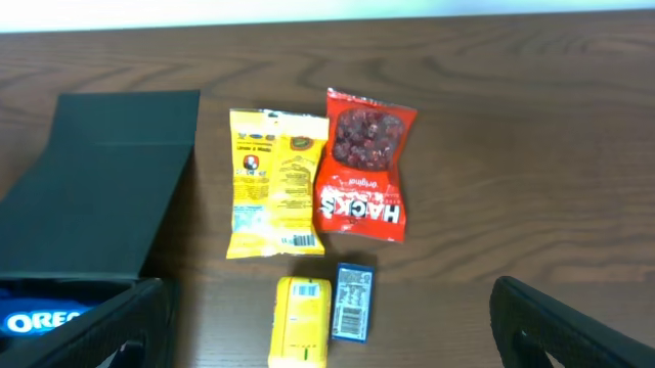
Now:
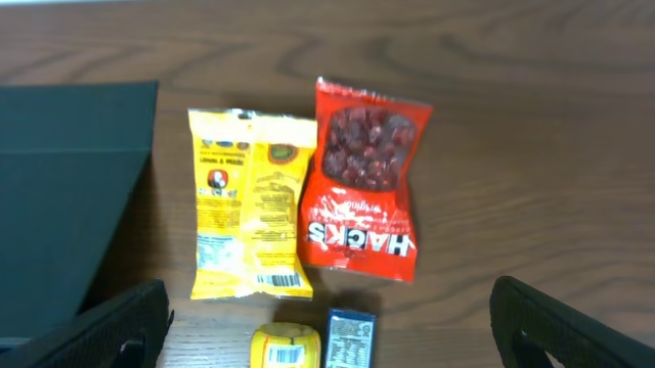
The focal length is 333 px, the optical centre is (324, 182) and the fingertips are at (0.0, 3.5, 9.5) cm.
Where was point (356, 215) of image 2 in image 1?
[358, 189]
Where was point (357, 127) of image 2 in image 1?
[359, 124]
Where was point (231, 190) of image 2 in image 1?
[261, 171]
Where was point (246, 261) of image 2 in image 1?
[272, 224]
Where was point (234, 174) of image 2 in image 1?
[264, 158]
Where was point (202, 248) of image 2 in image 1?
[237, 216]
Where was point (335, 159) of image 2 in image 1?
[341, 148]
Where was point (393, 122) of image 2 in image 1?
[386, 120]
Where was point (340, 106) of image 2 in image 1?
[345, 109]
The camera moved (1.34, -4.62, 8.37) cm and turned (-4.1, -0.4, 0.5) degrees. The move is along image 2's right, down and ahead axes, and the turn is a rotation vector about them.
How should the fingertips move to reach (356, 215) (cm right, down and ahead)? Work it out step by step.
Match in image 1: (358, 189)
Lens distortion: small
Without the rotation = (358, 189) rotated by (4.1, 0.4, -0.5) degrees = (360, 165)
Shift in y = 165 - 215 = -50 px
Pixels from centre = 165 - 182 = -17 px
Depth = (focal length · move down - pixels from centre · move ahead) / shift = (333 · (-4.62) - (-17) · 8.37) / (-50) = (-1538.46 - (-142.29)) / (-50) = -1396.17 / (-50) = 27.9 cm
Right of the camera = (x - centre x) · depth / focal length = (356 - 324) · 27.9 / 333 = 2.7 cm
Down from the camera = (y - centre y) · depth / focal length = (215 - 182) · 27.9 / 333 = 2.8 cm
From the fingertips = (right, down, depth) - fingertips = (2.7, 2.8, 27.9) - (0.0, 3.5, 9.5) = (2.7, -0.7, 18.4) cm
Between the fingers? no
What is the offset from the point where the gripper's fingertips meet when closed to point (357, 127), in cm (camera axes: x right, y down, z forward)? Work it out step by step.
Match in image 1: (359, 124)
Lens distortion: small
Without the rotation = (359, 124) rotated by (4.1, 0.4, -0.5) degrees = (361, 99)
Shift in y = 99 - 127 = -28 px
Pixels from centre = 99 - 182 = -83 px
Depth = (focal length · move down - pixels from centre · move ahead) / shift = (333 · (-4.62) - (-83) · 8.37) / (-28) = (-1538.46 - (-694.71)) / (-28) = -843.75 / (-28) = 30.1 cm
Right of the camera = (x - centre x) · depth / focal length = (357 - 324) · 30.1 / 333 = 3.0 cm
Down from the camera = (y - centre y) · depth / focal length = (127 - 182) · 30.1 / 333 = -5.0 cm
From the fingertips = (right, down, depth) - fingertips = (3.0, -5.0, 30.1) - (0.0, 3.5, 9.5) = (3.0, -8.5, 20.6) cm
Between the fingers? no
